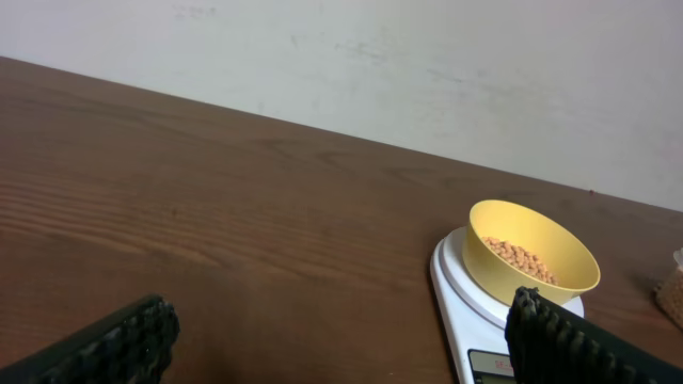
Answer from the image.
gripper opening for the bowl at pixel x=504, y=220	11 centimetres.
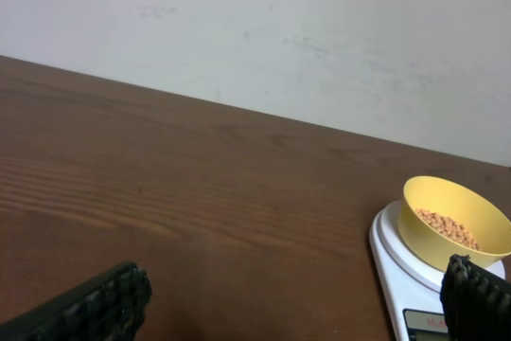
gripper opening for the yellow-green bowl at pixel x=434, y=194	11 centimetres.
